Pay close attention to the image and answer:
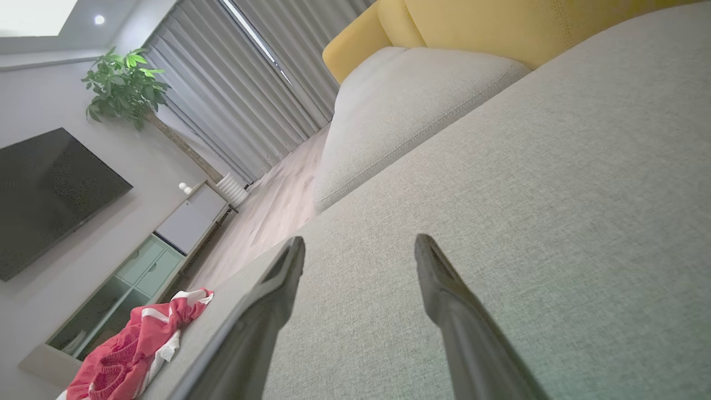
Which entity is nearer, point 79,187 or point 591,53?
point 591,53

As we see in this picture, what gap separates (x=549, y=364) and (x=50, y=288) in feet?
8.91

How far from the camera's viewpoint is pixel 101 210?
7.184ft

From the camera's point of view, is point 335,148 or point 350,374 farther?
point 335,148

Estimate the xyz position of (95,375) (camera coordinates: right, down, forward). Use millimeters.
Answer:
(-397, 234, 396)

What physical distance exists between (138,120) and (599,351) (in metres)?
3.91

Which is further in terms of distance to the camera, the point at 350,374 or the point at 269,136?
the point at 269,136

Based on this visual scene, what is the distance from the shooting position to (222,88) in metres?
3.43

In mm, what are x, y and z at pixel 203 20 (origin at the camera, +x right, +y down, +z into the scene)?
(-1750, -2312, 3044)

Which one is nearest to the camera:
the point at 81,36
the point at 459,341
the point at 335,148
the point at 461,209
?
the point at 459,341

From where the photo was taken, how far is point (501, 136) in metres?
0.29

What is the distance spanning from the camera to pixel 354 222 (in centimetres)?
35.0

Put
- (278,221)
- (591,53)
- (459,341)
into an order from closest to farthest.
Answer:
(459,341), (591,53), (278,221)

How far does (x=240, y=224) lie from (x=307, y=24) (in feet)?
7.81

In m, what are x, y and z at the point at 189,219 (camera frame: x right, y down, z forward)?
(-1.543, -0.023, 2.517)

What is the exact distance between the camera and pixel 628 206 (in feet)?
0.53

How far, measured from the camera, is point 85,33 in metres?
2.66

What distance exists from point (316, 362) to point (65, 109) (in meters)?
3.61

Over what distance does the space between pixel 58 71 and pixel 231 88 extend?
5.416ft

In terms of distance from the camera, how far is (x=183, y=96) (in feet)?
11.39

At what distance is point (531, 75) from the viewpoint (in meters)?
0.38

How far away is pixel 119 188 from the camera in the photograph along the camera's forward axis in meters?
2.39

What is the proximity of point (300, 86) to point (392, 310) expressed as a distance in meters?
3.74
